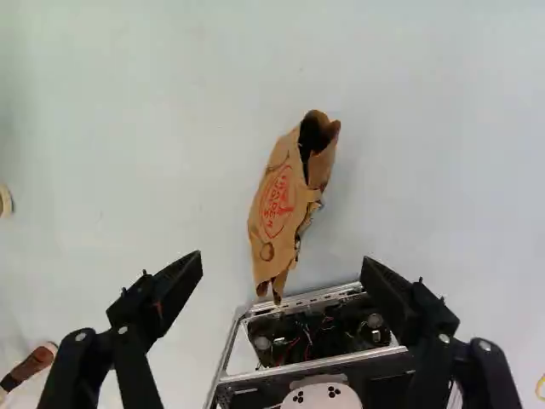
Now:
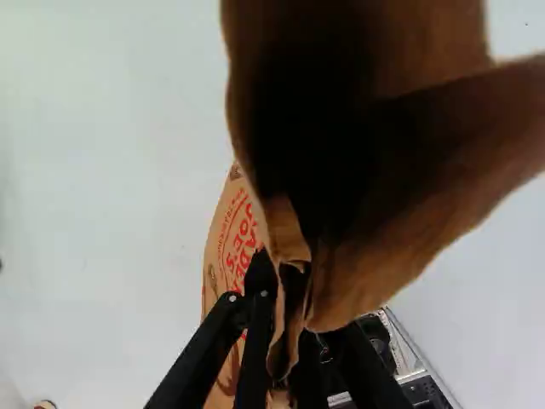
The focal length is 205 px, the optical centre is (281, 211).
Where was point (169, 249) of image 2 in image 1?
[189, 207]
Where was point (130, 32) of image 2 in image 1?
out of view
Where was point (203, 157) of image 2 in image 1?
[232, 117]
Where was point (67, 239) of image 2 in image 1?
[85, 185]
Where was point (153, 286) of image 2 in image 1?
[169, 242]
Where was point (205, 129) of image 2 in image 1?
[239, 87]
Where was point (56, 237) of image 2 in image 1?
[74, 182]
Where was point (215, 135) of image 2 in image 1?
[248, 95]
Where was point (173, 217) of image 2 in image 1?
[195, 176]
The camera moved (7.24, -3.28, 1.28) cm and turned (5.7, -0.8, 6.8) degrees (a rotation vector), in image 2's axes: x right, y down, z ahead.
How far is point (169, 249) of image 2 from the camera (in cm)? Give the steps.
Match in image 1: (189, 207)
Lens distortion: small
Without the rotation = (189, 207) rotated by (-5.7, 0.8, -6.8) degrees = (193, 238)
Disparity in x = 193 - 169 = 24 px
Pixels from centre = 193 - 281 = -88 px
Depth = (focal length * move right - pixels from centre * move ahead) / disparity = (205 * 7.24 - (-88) * 1.28) / 24 = (1484.2 - (-112.64)) / 24 = 1596.84 / 24 = 66.5 cm
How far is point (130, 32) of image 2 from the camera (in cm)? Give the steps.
Match in image 1: out of view, so can't triangulate
Depth by eye ≈ 54.2 cm
